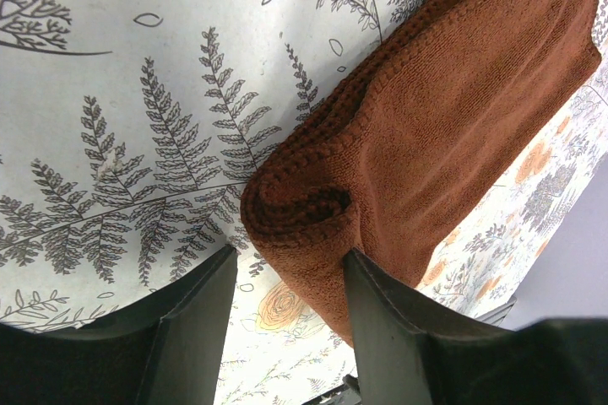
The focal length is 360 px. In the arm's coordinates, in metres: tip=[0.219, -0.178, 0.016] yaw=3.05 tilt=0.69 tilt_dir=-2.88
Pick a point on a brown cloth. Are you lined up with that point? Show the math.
Brown cloth: at (383, 170)
Going straight down, the gripper lands at: (288, 253)
Gap right in the image ≈ 0.054 m
Gap up in the image ≈ 0.019 m
Image right, in the arm's axes = (cos(yaw), sin(yaw)) = (cos(3.05), sin(3.05)) = (-0.996, 0.091)
Image up, in the arm's axes = (-sin(yaw), cos(yaw)) = (-0.091, -0.996)
Move = gap right * image right + gap up * image up = 0.054 * (-0.996, 0.091) + 0.019 * (-0.091, -0.996) = (-0.056, -0.014) m
New position = tip + move = (0.219, -0.178) + (-0.056, -0.014) = (0.163, -0.192) m
Distance to move = sqrt((-0.056)^2 + (-0.014)^2) = 0.058 m
Lined up (within 0.02 m)? 0.058 >= 0.02, so no
